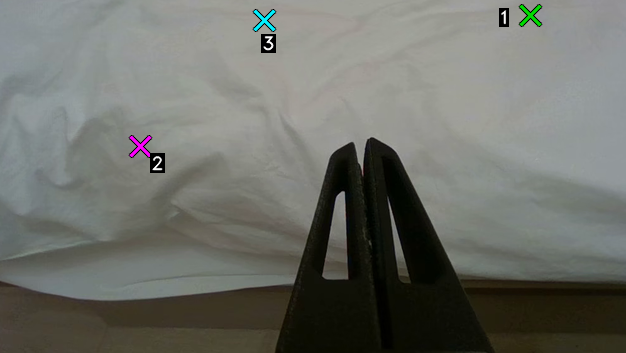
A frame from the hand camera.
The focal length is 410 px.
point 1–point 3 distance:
11.1 inches
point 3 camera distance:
16.1 inches
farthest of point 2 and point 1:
point 1
